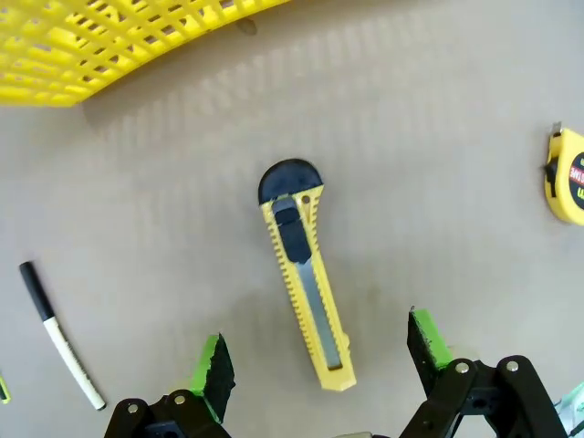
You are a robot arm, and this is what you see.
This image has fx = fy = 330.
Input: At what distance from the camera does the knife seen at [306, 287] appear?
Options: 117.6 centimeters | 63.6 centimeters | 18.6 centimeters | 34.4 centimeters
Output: 18.6 centimeters
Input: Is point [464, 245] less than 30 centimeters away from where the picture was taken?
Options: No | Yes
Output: Yes
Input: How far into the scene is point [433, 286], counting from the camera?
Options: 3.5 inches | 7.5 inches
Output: 7.5 inches
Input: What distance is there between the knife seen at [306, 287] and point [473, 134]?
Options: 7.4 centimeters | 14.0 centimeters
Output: 14.0 centimeters
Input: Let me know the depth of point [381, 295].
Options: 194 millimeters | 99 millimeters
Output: 194 millimeters
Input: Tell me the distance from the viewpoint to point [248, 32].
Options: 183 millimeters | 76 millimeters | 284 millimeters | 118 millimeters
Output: 183 millimeters
